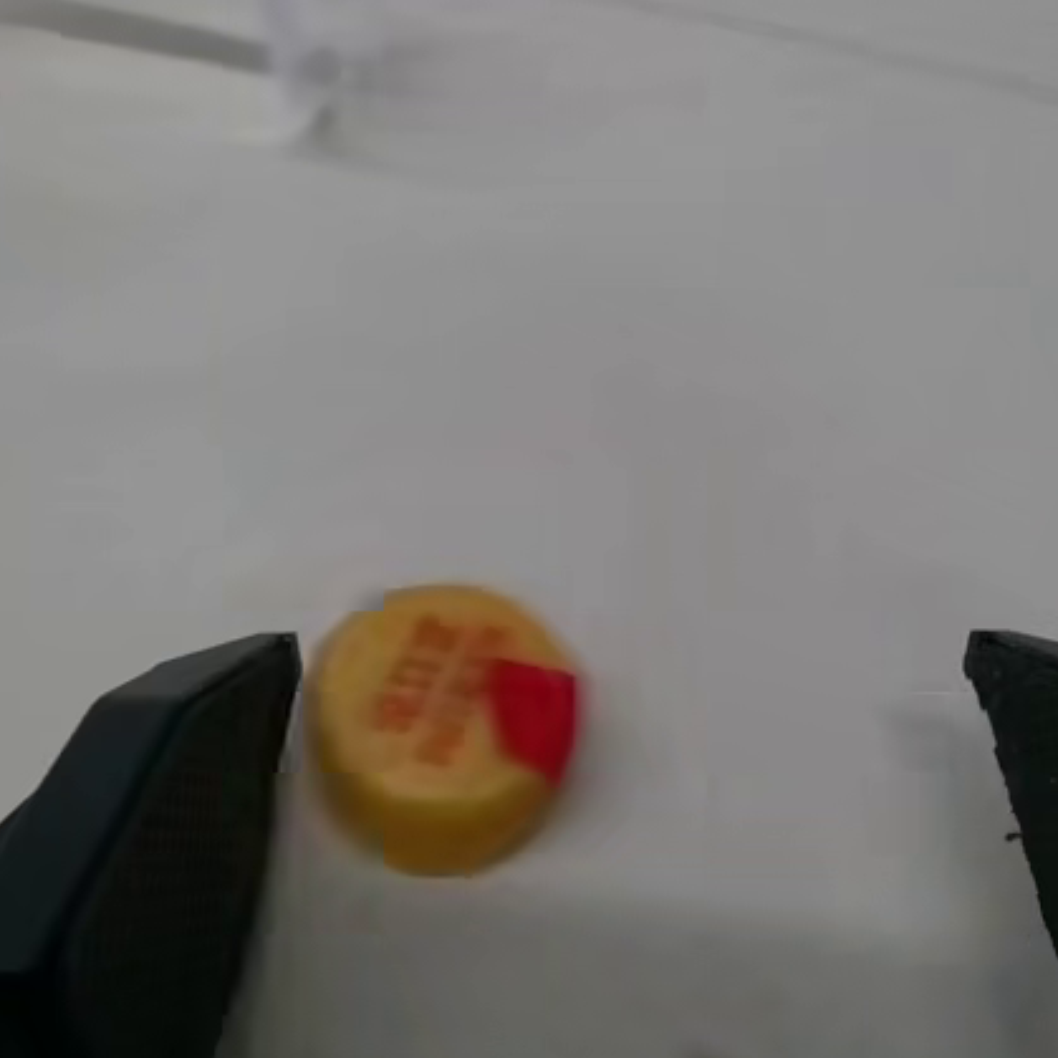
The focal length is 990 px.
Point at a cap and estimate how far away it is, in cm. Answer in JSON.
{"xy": [443, 723], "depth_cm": 9.3}
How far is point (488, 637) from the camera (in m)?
0.100
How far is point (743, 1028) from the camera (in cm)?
9.1
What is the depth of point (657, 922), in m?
0.095
